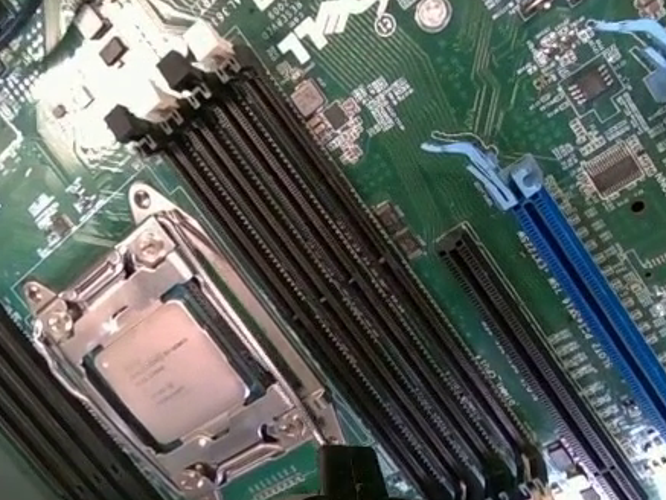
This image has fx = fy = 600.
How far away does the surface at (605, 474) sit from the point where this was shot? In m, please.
0.161 m
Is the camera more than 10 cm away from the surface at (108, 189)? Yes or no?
Yes
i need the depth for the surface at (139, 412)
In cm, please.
19.2 cm
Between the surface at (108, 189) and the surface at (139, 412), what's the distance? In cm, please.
7.3 cm
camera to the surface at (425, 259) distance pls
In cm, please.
16.5 cm
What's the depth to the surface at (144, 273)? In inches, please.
7.0 in
